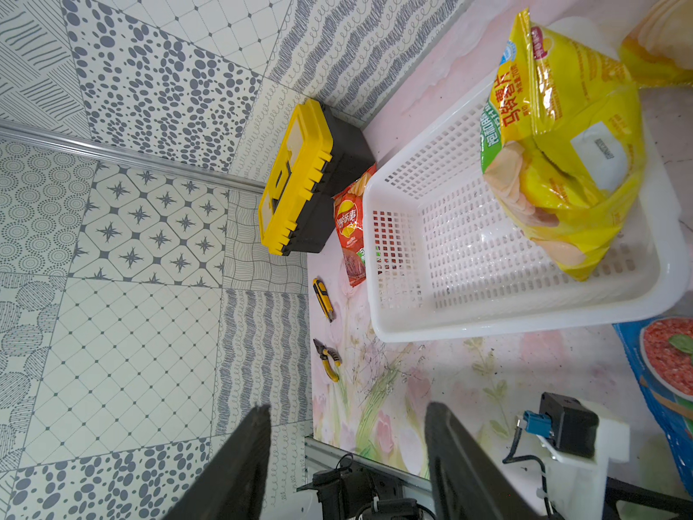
Q1. Starting from the middle of the photo, should the arm slide left or right to touch the white perforated plastic basket near x=459, y=278?
A1. right

Q2. To fix the centring error on the yellow glossy chip bag near x=563, y=157, should the camera be rotated right or left?
A2. right

